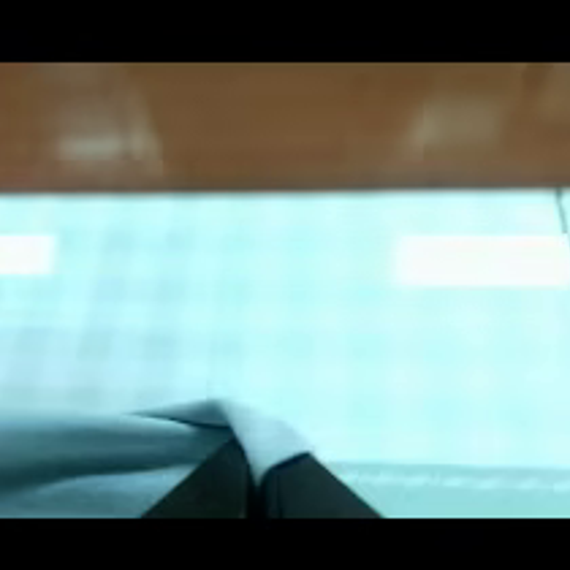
Which has the lower depth value, the point at (242,267) or the point at (565,432)?
The point at (565,432).
how far between the point at (405,299) and the point at (565,432)
(in cm) A rough figure will do.
About 22cm, straight-line.
Is it the point at (370,468) or the point at (405,299) that's farther from the camera?
It's the point at (405,299).
what depth is the point at (427,470) at
(in cm) A rough figure will do.
That's 63cm.
